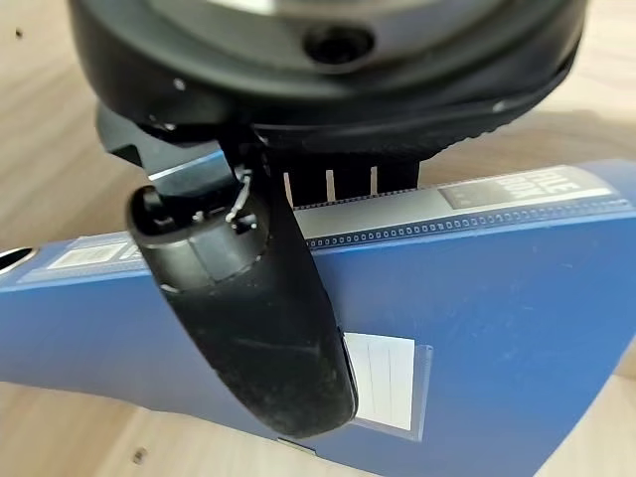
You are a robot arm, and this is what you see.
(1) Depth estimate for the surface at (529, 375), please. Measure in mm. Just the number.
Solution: 101
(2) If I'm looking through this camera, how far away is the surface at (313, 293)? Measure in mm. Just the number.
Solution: 69
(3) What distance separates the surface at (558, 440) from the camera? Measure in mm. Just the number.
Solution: 120
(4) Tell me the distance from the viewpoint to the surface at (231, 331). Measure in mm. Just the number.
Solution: 64
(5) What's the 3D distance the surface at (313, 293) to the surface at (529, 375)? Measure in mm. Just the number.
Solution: 86
